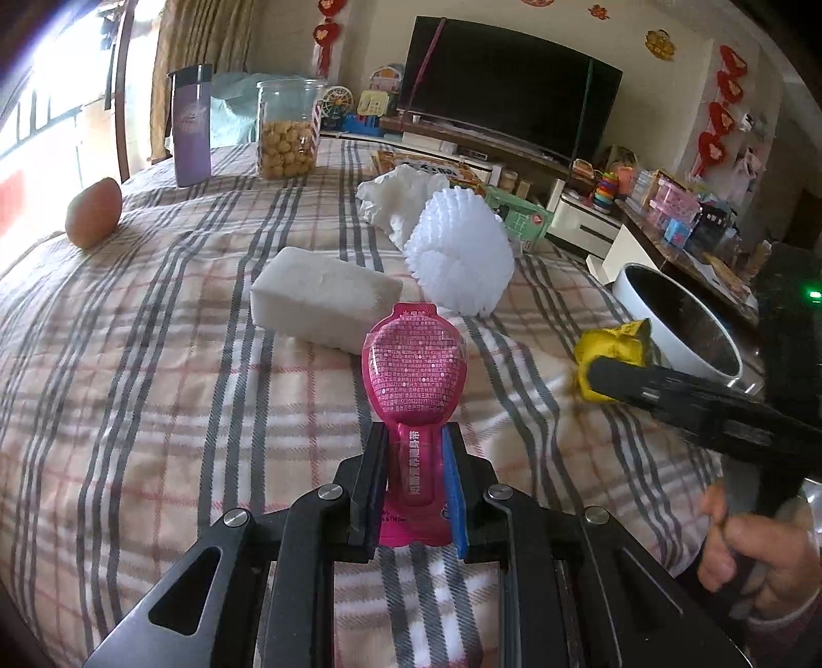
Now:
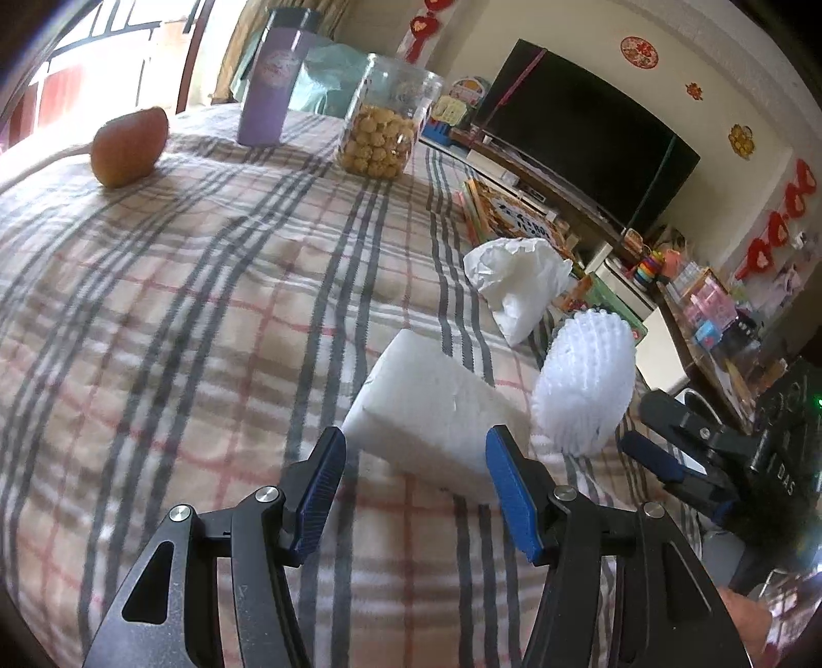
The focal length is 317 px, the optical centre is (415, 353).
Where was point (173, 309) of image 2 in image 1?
[148, 293]
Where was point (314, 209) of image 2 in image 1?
[243, 212]
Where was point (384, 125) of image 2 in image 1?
[285, 133]
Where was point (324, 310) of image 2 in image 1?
[246, 263]
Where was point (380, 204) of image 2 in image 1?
[295, 193]
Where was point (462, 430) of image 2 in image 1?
[326, 291]
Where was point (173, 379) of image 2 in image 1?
[152, 331]
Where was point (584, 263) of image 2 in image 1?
[544, 205]
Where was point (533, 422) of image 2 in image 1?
[427, 298]
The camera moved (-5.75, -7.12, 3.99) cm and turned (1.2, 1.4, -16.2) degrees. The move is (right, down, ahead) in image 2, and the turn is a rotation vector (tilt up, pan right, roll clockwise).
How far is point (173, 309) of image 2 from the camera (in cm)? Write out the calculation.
In image 1: (148, 293)
Lens distortion: too large to triangulate
Depth by eye ≈ 12.5 cm
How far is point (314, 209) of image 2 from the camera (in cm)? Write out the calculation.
In image 1: (243, 212)
Lens distortion: too large to triangulate
Depth by eye ≈ 23.8 cm
